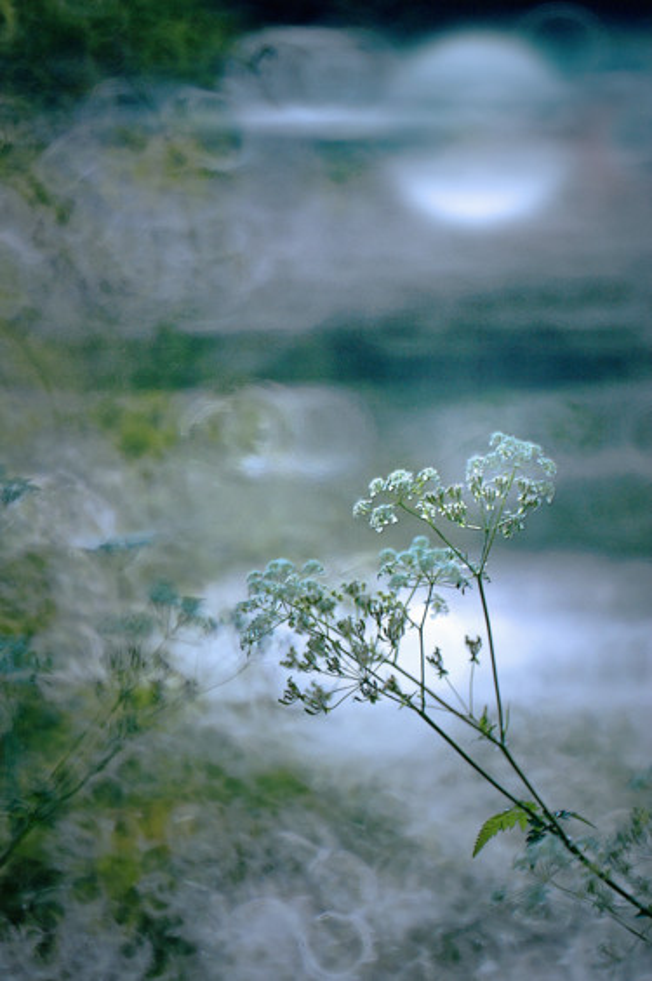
Prompt: Check whether the distance from the camera to the thin green stem @ (492,658) is below 30 cm. (Y/N)
Response: N

Prompt: How far back from the lens is the point at (42,404) in centimetres?
Response: Roughly 73.3 cm

Prompt: Of the two, the serrated leaf @ (503,825) and the point at (477,124), which one is farther back?
Response: The point at (477,124)

Prompt: I want to know how far the thin green stem @ (492,658) is from the serrated leaf @ (503,825). Use centimetres.
Response: Roughly 6.2 cm

